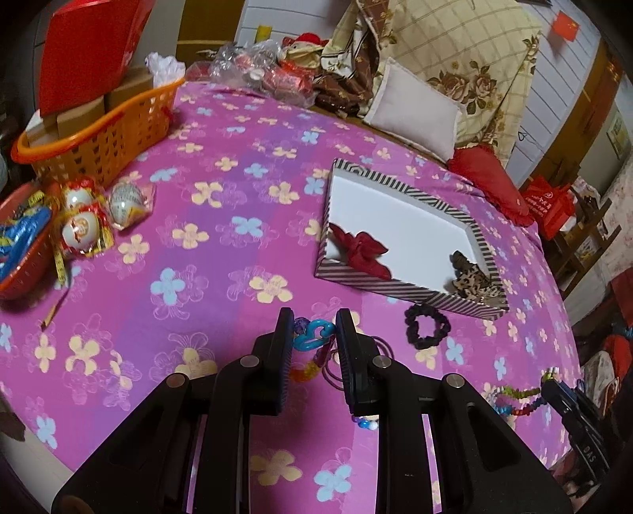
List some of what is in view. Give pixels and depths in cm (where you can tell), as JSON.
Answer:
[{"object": "striped tray", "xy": [400, 286], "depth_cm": 26.8}, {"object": "red bowl", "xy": [20, 273]}, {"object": "bead bracelet", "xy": [313, 336]}, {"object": "black scrunchie", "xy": [427, 326], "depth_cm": 28.1}, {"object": "orange basket", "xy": [99, 135]}]

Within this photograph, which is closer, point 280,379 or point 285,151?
point 280,379

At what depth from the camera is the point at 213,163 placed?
0.357m

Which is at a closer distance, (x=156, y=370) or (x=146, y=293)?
(x=156, y=370)

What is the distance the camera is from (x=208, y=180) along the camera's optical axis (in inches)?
12.86

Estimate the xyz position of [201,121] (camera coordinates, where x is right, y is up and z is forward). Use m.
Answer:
(-0.242, 0.296, 0.429)

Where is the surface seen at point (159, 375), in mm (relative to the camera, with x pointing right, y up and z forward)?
(-135, -103, 165)

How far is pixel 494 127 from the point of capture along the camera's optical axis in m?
0.765

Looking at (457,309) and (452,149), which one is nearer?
(457,309)

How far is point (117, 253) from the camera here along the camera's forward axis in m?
0.215

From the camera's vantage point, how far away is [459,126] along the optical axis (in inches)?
34.05

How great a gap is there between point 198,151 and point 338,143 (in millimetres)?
313

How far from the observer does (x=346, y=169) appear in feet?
1.327

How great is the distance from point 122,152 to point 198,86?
0.431 m

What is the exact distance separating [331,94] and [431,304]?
0.783 m

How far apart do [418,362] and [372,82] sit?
0.986m

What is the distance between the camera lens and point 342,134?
0.571 meters

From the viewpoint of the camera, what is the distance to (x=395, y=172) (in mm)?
513
